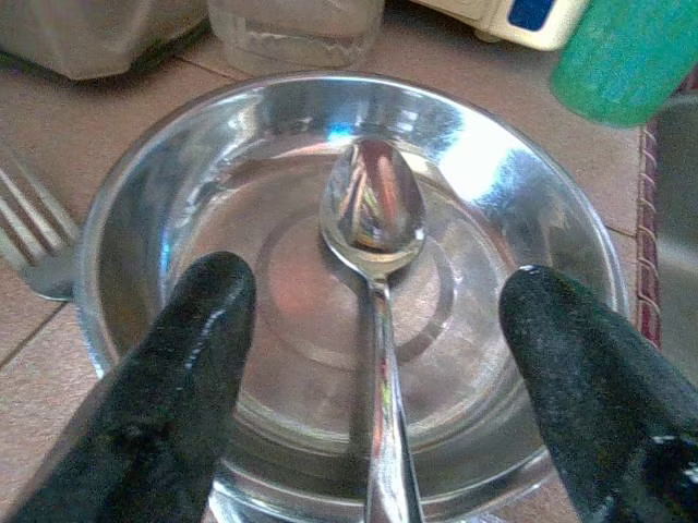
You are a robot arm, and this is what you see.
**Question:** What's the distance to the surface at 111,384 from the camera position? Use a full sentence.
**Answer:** Relative to the camera, the surface at 111,384 sits at a depth of 6.2cm.

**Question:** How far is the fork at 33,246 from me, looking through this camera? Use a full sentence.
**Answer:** The picture puts the fork at 33,246 at a depth of 15.7cm.

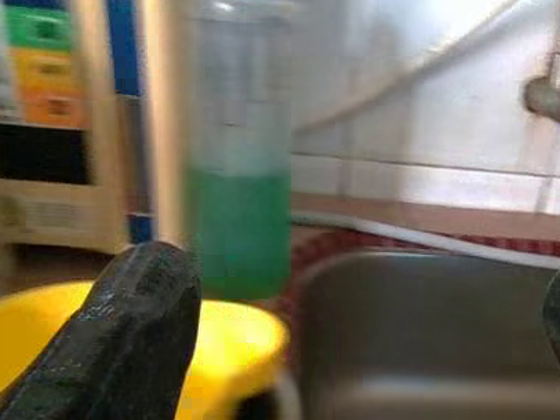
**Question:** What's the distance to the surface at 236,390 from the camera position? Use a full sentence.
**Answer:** Relative to the camera, the surface at 236,390 sits at a depth of 19.7cm.

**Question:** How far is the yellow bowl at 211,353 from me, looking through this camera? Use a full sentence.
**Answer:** The picture puts the yellow bowl at 211,353 at a depth of 21.5cm.

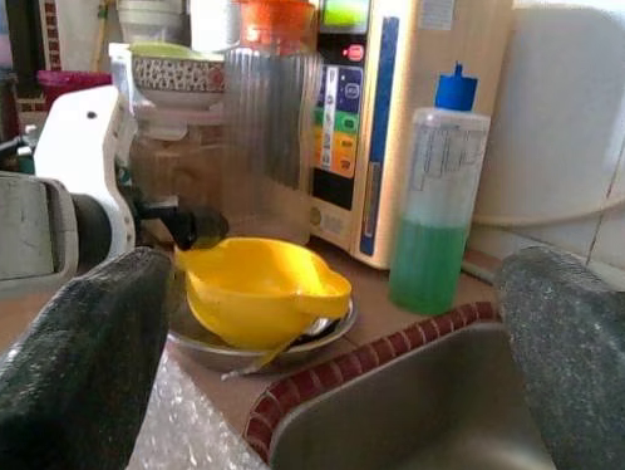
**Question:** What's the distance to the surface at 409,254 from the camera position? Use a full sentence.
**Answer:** Relative to the camera, the surface at 409,254 sits at a depth of 43.5cm.

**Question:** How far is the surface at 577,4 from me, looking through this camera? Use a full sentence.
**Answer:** The picture puts the surface at 577,4 at a depth of 48.6cm.

